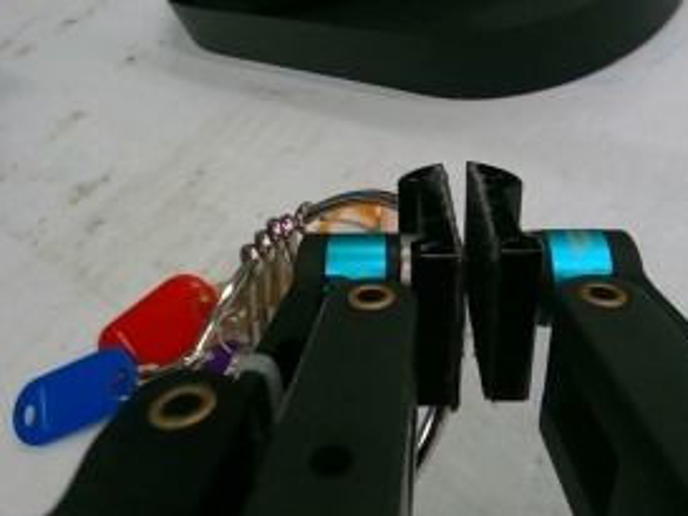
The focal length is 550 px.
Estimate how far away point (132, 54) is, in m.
0.339
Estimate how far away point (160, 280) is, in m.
0.204
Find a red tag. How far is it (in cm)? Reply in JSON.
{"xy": [154, 310], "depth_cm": 17.9}
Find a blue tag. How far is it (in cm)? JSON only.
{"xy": [71, 393], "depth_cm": 17.1}
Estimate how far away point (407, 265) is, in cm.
8.9
